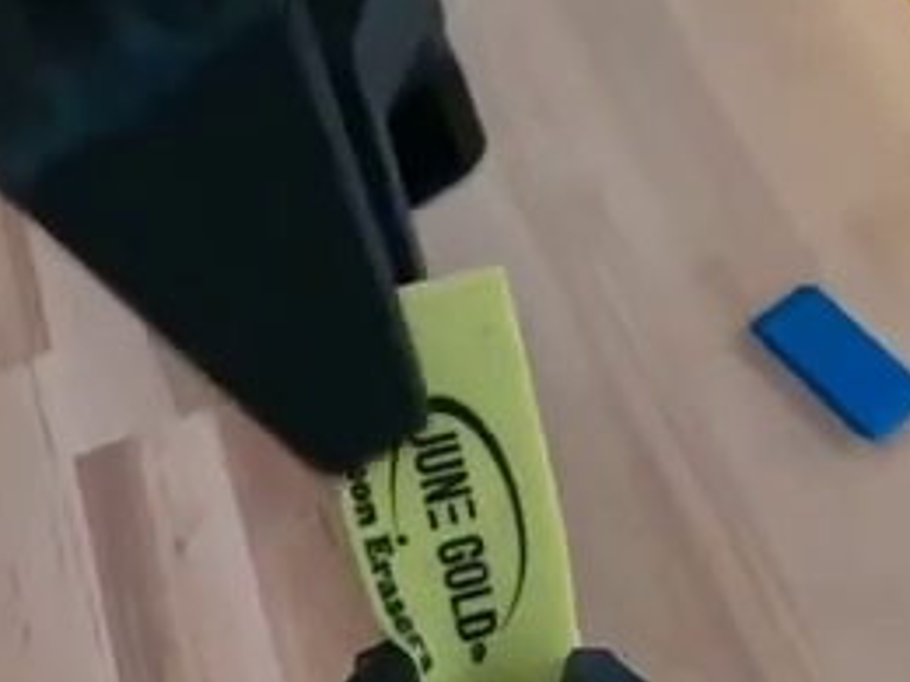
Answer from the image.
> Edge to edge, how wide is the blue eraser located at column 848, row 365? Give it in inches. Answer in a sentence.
The real width of the blue eraser located at column 848, row 365 is roughly 1.0 in.
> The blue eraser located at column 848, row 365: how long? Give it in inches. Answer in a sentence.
The estimated length of the blue eraser located at column 848, row 365 is 2.0 in.
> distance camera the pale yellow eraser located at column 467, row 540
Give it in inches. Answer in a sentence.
In this image, the depth of the pale yellow eraser located at column 467, row 540 is roughly 4.6 in.
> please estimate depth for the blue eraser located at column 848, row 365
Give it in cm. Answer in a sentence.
The blue eraser located at column 848, row 365 has a depth from the camera of 30.5 cm.
